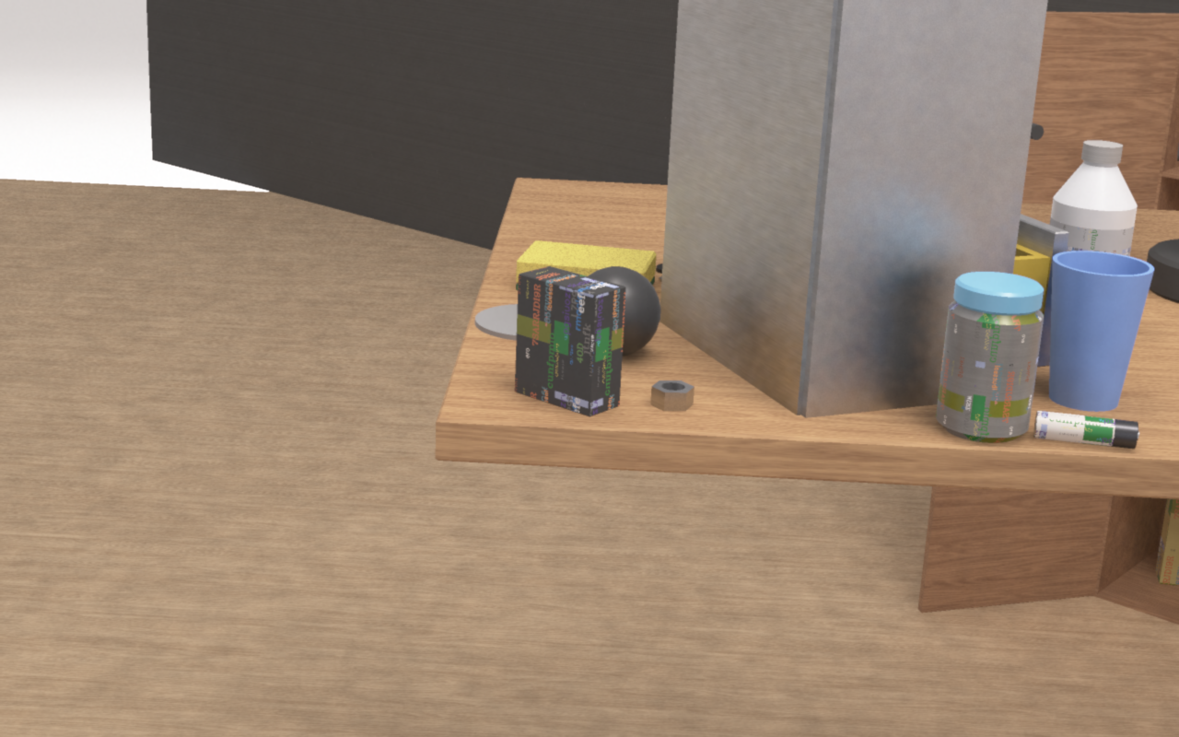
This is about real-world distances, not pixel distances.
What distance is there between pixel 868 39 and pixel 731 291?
22.8cm

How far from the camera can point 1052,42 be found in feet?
8.83

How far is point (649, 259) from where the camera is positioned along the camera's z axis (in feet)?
4.68

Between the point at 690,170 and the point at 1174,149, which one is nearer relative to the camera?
the point at 690,170

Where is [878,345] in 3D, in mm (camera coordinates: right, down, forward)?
(196, -16, 1151)

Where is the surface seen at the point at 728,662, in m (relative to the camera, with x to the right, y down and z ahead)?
(0.227, 0.481, 2.769)

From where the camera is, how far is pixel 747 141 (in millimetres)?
1186

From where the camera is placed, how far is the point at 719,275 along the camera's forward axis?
1243 mm

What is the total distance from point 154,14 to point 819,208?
5398mm

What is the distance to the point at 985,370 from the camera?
109.7 centimetres

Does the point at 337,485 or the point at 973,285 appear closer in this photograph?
the point at 973,285

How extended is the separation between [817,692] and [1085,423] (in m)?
1.65

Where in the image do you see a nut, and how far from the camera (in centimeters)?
(672, 395), 114.4 centimeters

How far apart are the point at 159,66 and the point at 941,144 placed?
540.8 cm

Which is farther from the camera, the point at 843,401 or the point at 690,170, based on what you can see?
the point at 690,170

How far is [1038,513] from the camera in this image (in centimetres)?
297.5

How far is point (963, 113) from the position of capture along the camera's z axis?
3.673ft

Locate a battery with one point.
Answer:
(1086, 429)

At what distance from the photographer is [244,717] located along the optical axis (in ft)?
8.33
